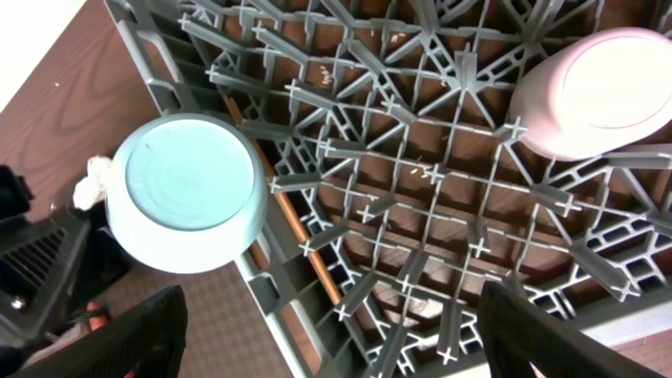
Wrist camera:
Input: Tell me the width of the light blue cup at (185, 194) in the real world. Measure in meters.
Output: 0.111 m
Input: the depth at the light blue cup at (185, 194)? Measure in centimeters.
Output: 22.3 cm
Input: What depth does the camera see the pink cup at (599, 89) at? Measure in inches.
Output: 6.7 in
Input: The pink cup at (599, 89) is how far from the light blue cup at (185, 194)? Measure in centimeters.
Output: 24.3 cm
